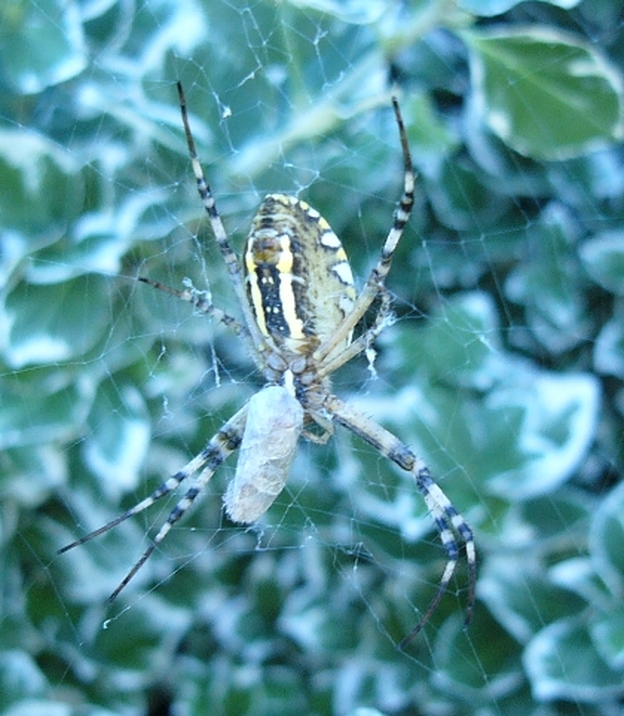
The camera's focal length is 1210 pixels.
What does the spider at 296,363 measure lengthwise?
Around 0.055 metres long.
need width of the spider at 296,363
About 0.034 metres across.
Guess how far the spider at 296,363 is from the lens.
The depth is 0.118 metres.
